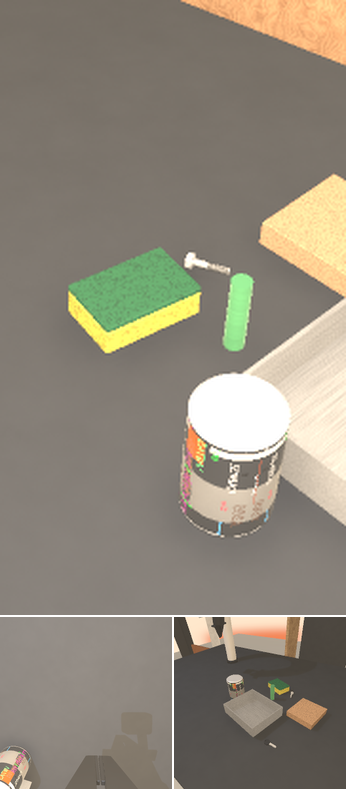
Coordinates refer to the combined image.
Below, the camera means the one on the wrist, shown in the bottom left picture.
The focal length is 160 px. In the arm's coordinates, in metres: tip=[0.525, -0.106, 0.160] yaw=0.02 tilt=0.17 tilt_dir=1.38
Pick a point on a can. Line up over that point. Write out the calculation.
Can: at (6, 770)
Spot straight below the gripper: (85, 689)
Error right in the image: about -0.146 m
Error up in the image: about -0.138 m
Image right, in the arm's axes = (cos(yaw), sin(yaw)) = (cos(0.02), sin(0.02)) = (1.000, 0.020)
Image up, in the arm's axes = (-sin(yaw), cos(yaw)) = (-0.020, 1.000)
Move = error right * image right + error up * image up = -0.146 * (1.000, 0.020) + (-0.138) * (-0.020, 1.000) = (-0.143, -0.141) m
Target = tip + move = (0.525, -0.106) + (-0.143, -0.141) = (0.382, -0.247) m
Length of the move = sqrt((-0.143)^2 + (-0.141)^2) = 0.201 m
Lined up to begin with (within 0.02 m)? 0.201 >= 0.02, so no
